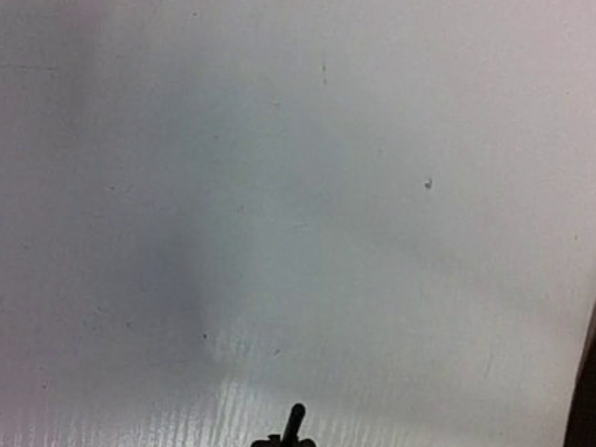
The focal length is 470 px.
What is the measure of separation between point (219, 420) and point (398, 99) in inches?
5.49

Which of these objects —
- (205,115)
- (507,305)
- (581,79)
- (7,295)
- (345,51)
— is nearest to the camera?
(7,295)

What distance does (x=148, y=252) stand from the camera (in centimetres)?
14.2

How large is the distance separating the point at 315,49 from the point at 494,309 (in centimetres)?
13.6

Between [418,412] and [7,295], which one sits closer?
[7,295]

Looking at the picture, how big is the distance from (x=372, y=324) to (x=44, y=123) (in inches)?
5.33

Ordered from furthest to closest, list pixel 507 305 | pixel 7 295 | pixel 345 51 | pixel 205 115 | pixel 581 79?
pixel 581 79 → pixel 507 305 → pixel 345 51 → pixel 205 115 → pixel 7 295

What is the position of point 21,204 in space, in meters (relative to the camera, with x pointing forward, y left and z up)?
(0.127, 0.086, 0.006)

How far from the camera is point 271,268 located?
158mm

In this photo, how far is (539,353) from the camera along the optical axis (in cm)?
20.9

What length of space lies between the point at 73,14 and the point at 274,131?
0.083m

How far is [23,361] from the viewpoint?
0.125 m

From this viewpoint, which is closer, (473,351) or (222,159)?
(222,159)

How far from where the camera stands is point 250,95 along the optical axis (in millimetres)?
158

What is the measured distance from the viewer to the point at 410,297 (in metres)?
0.179

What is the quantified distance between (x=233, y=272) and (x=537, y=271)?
0.497ft

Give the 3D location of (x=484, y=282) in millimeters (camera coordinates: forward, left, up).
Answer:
(194, -83, -26)

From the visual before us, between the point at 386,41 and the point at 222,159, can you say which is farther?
the point at 386,41

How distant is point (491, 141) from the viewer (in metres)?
0.200

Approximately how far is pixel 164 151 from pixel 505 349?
0.561 feet

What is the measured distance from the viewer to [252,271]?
0.155 meters

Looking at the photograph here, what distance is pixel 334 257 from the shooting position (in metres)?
0.167

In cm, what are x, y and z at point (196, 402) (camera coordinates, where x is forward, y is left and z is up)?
(14.5, 3.4, -6.0)
